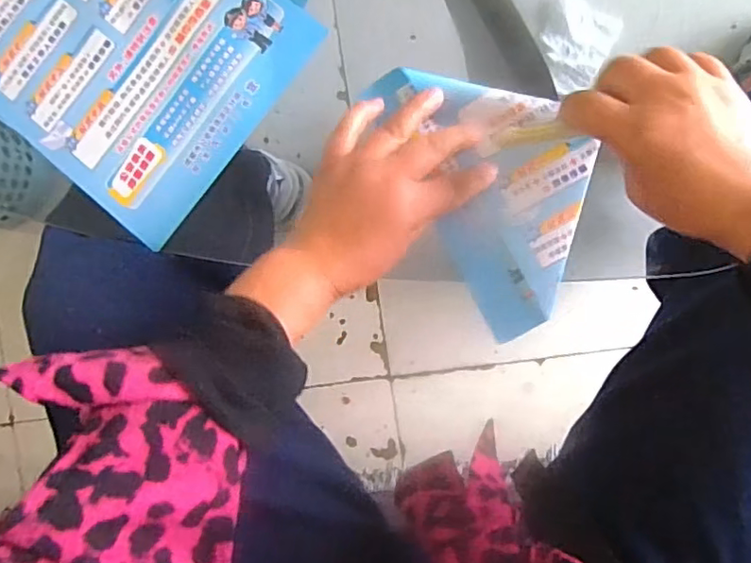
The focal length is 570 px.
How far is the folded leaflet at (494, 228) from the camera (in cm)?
40.1
